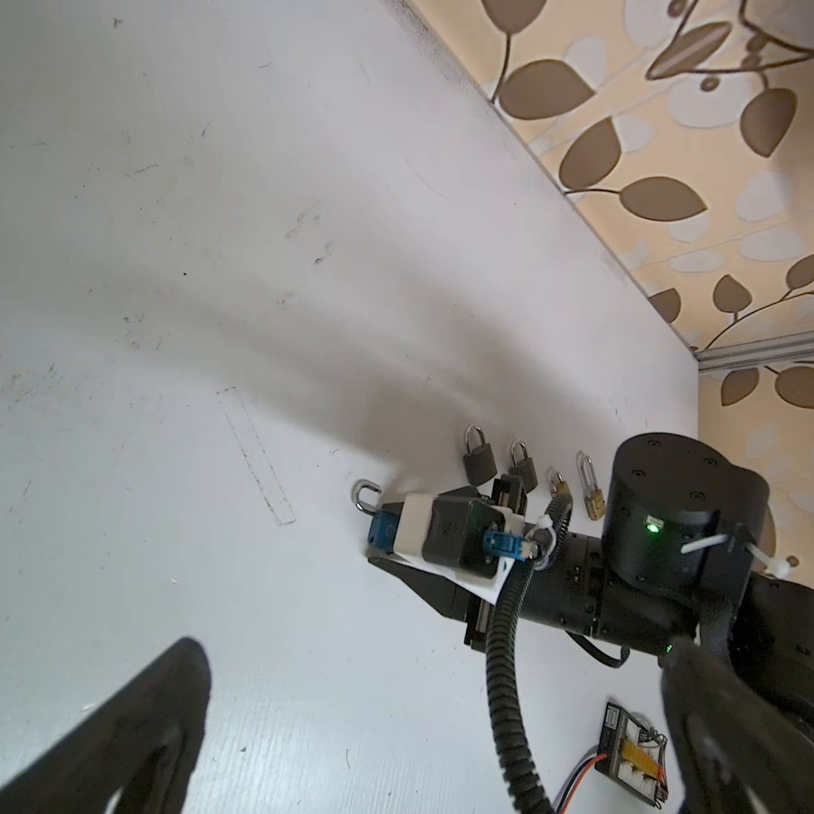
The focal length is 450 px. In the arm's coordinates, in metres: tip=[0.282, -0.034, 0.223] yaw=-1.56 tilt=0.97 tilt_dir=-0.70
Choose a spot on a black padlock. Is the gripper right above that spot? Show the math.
Black padlock: pixel (477, 459)
Where the gripper would land: (157, 572)
Offset right in the image ≈ 0.245 m
Offset up in the image ≈ 0.072 m
Image right, in the arm's axes = (cos(yaw), sin(yaw)) = (cos(-1.56), sin(-1.56)) = (0.011, -1.000)
Image up, in the arm's axes = (-sin(yaw), cos(yaw)) = (1.000, 0.011)
Move = offset right × image right + offset up × image up = 0.245 × (0.011, -1.000) + 0.072 × (1.000, 0.011) = (0.075, -0.244) m
Goal = tip + move = (0.282, -0.034) + (0.075, -0.244) = (0.357, -0.278) m
Distance to move = √(0.075² + (-0.244)²) = 0.255 m
Lined up (within 0.02 m)? 0.255 ≥ 0.02, so no
